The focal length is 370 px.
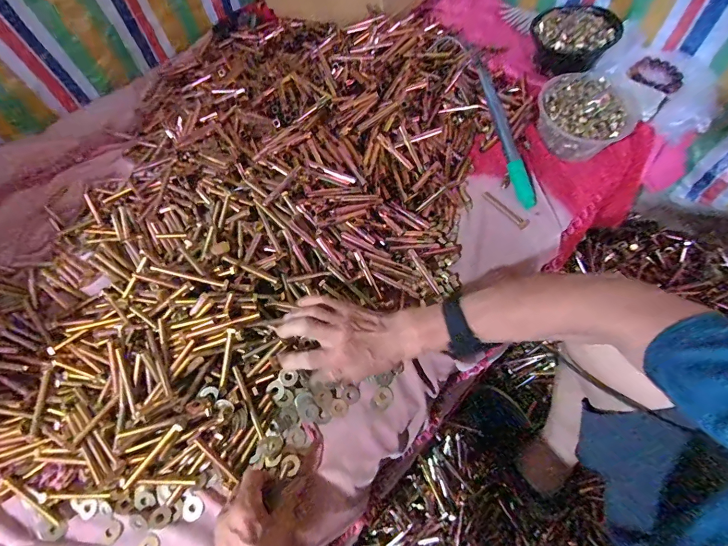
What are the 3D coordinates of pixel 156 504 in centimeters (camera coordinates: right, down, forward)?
(-25.7, 28.5, 45.4)

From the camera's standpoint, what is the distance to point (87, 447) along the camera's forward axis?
45.4cm

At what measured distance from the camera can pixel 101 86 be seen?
882 millimetres

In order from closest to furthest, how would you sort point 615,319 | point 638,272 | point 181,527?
1. point 615,319
2. point 181,527
3. point 638,272

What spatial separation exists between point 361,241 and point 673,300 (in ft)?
1.24

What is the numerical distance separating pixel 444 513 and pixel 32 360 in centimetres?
74.7

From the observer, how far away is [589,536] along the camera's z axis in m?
0.71

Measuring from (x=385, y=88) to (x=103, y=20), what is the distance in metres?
0.69

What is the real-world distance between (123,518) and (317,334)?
1.078 feet

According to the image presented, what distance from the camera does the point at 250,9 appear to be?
1.00m

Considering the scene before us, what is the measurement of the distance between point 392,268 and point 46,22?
898 millimetres

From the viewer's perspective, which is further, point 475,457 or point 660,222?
point 660,222

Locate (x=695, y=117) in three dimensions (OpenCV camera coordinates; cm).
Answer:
(64.9, -30.6, 73.2)

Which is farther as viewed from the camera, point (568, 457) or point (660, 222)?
point (660, 222)

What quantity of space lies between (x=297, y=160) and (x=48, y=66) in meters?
0.65

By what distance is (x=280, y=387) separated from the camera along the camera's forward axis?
0.49 m

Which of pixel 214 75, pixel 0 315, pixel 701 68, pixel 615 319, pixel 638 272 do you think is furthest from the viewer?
pixel 638 272

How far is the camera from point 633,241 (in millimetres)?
1000

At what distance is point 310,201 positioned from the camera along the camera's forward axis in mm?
578

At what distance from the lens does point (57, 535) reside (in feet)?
1.47

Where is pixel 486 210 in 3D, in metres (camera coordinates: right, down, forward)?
(0.216, -0.110, 0.655)

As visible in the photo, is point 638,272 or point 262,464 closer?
point 262,464

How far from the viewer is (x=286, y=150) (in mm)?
633
